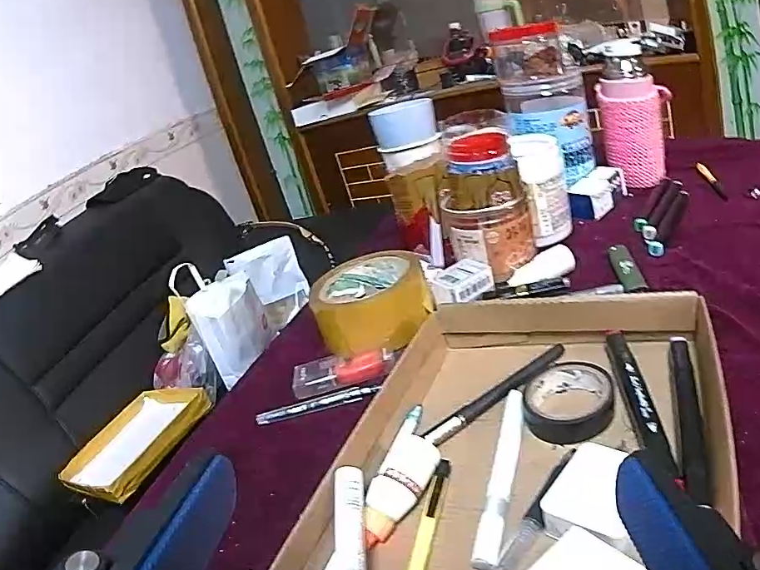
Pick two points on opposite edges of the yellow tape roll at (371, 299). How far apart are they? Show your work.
Actual size ≈ 10.3 cm
Edge pixels: (318, 326), (429, 284)
Size in the image = √((429 − 318)² + (326 − 284)²) = 119 px
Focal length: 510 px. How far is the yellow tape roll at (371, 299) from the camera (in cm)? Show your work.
Depth = focal length × actual size ÷ size in the image = 510 × 10.3 ÷ 119 = 44.1 cm
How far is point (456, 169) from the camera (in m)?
0.440
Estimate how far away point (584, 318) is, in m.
0.357
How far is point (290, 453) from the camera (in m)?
0.355
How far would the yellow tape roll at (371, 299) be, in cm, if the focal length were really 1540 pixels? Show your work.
Depth = focal length × actual size ÷ size in the image = 1540 × 10.3 ÷ 119 = 133.3 cm
